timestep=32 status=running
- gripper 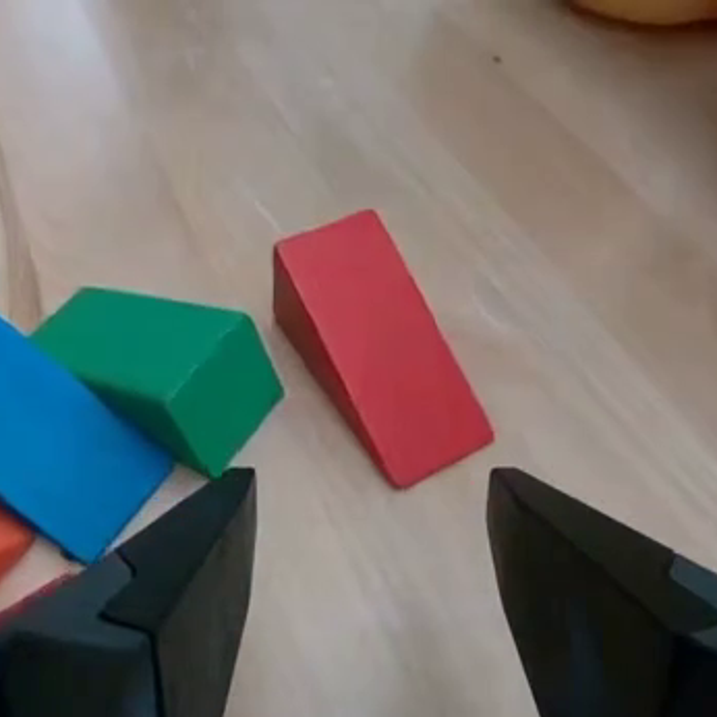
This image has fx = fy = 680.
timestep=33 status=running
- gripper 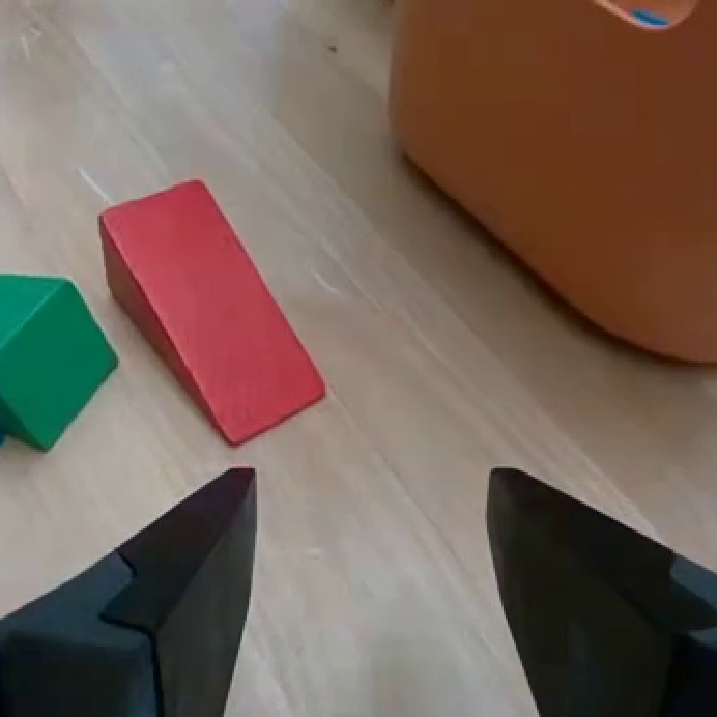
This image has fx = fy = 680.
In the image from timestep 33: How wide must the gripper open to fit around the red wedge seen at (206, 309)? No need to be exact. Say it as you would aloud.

Three centimetres

